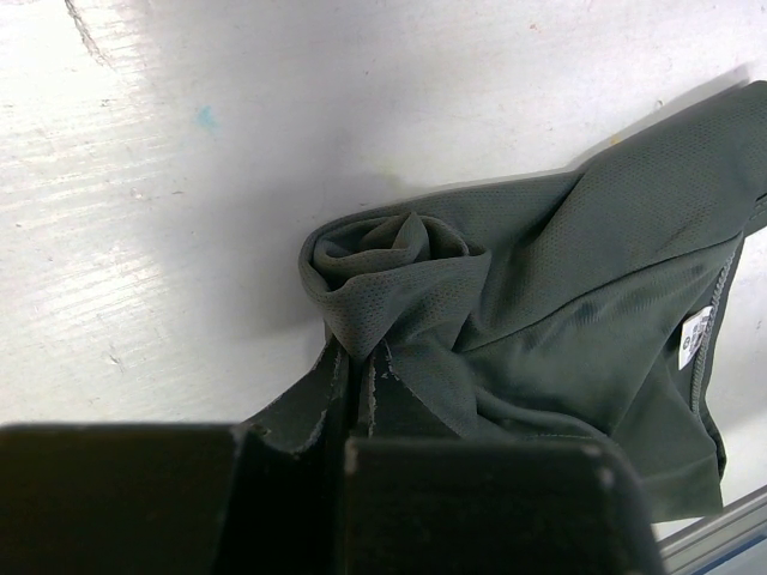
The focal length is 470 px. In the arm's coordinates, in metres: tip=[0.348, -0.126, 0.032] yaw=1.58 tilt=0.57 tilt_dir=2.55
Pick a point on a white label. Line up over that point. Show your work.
White label: pixel (693, 328)
Going straight down, the gripper lands at: (343, 313)
Gap right in the image ≈ 0.179 m
Gap up in the image ≈ -0.035 m
Image right, in the arm's axes = (cos(yaw), sin(yaw)) = (cos(1.58), sin(1.58)) = (-0.009, 1.000)
Image up, in the arm's axes = (-sin(yaw), cos(yaw)) = (-1.000, -0.009)
Move = gap right × image right + gap up × image up = 0.179 × (-0.009, 1.000) + (-0.035) × (-1.000, -0.009) = (0.033, 0.179) m
Goal = tip + move = (0.348, -0.126) + (0.033, 0.179) = (0.381, 0.053) m
Distance to move = √(0.033² + 0.179²) = 0.182 m
Lined up to begin with (within 0.02 m)? 0.182 ≥ 0.02, so no
